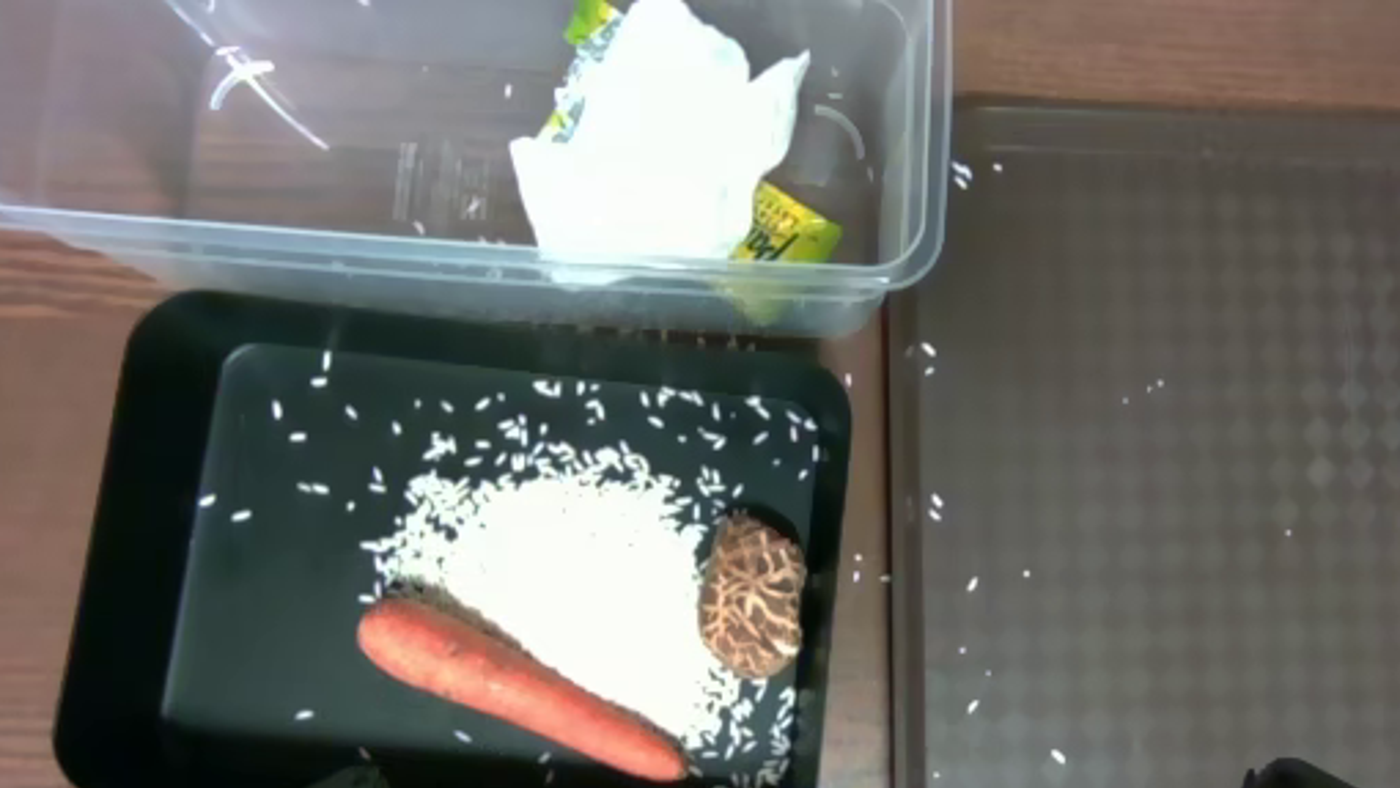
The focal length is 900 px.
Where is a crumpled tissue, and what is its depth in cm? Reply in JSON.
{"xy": [657, 141], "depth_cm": 33.6}
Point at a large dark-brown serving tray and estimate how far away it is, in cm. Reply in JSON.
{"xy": [1225, 465], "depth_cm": 38.8}
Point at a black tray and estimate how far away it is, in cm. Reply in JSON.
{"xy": [130, 643], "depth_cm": 33.9}
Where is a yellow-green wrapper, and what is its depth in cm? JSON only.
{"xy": [789, 229], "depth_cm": 38.1}
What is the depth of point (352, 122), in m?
0.382
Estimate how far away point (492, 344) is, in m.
0.367
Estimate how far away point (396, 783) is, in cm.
35.1
